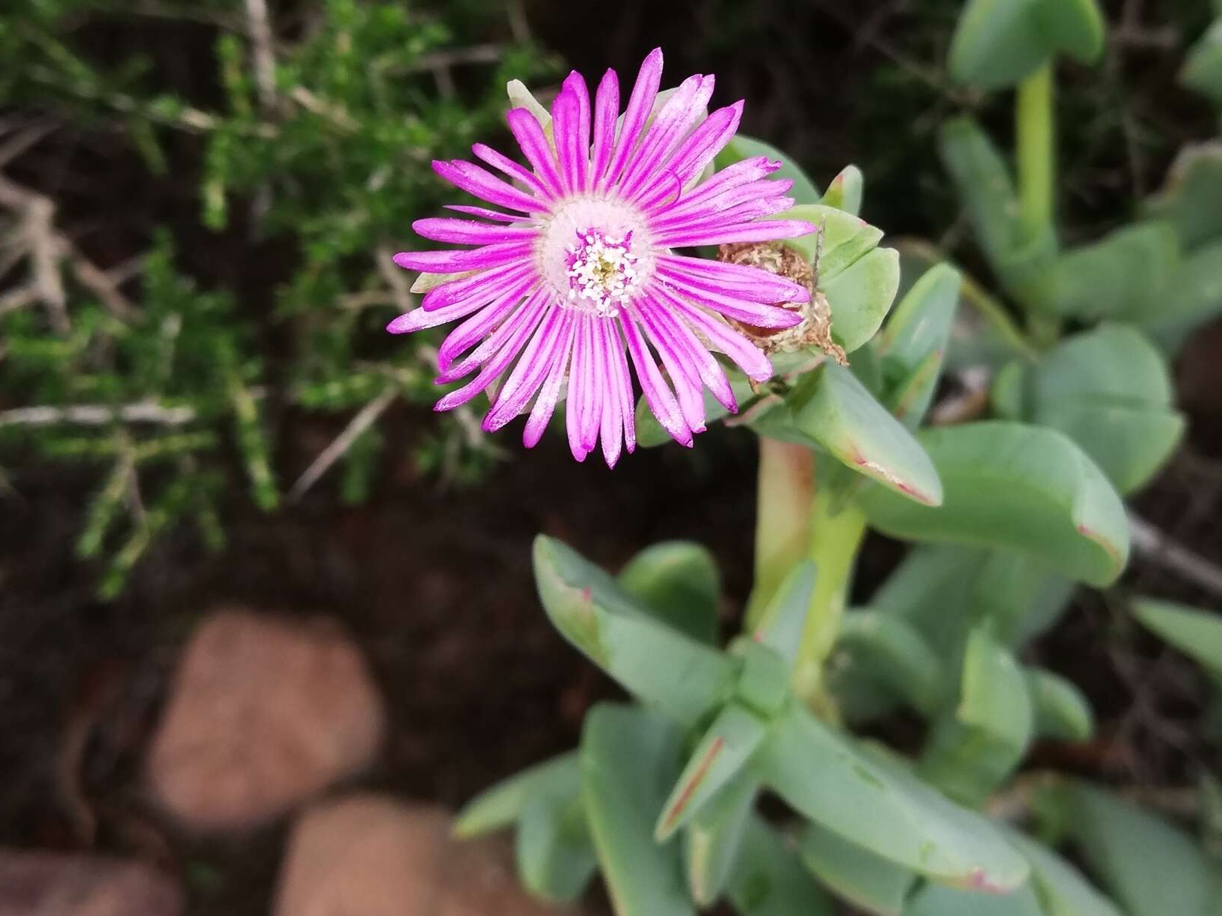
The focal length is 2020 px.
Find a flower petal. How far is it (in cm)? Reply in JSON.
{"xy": [729, 234], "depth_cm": 20.3}
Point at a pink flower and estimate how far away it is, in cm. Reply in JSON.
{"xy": [606, 264], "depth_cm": 22.0}
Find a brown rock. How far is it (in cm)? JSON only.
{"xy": [261, 720], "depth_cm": 34.0}
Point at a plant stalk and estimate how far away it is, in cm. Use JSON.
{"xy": [829, 587], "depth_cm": 25.2}
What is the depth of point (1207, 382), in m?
0.36
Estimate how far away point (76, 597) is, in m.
0.34
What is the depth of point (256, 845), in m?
0.34
